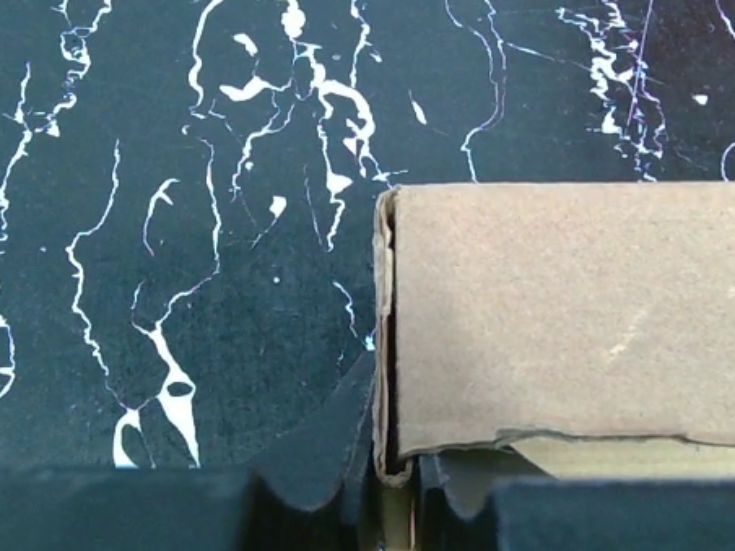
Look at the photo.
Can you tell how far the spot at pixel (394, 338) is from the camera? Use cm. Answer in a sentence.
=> I'd say 9.9 cm.
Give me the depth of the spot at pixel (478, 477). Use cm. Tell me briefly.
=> 7.8 cm, roughly.
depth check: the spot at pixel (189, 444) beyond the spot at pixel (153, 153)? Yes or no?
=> no
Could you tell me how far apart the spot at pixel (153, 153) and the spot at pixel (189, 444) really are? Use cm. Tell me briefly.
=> Around 9.9 cm.
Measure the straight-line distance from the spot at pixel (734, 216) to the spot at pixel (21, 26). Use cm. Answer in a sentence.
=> I get 24.6 cm.
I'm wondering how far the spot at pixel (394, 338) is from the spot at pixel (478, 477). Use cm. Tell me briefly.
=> ~2.8 cm
